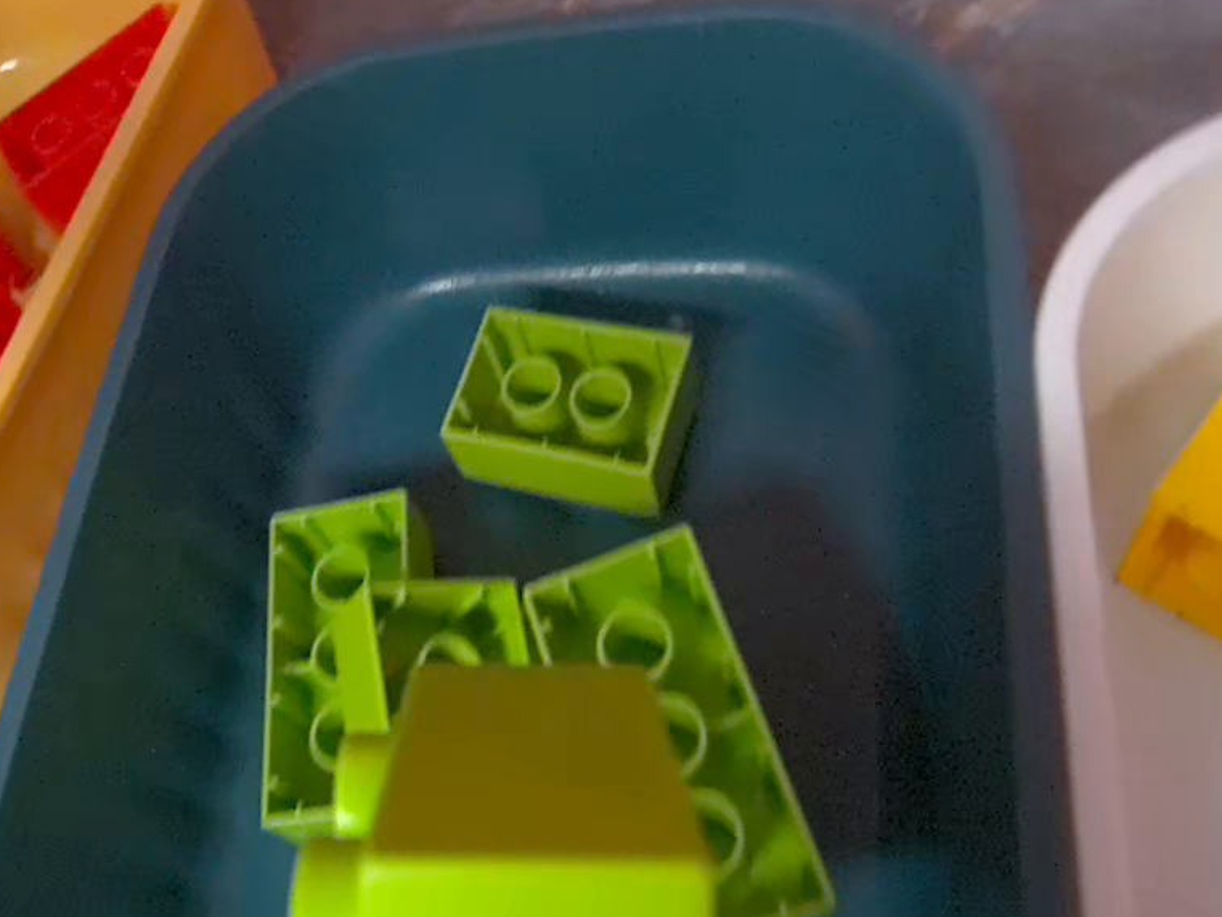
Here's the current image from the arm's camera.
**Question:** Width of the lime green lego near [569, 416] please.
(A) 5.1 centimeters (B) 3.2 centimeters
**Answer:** A

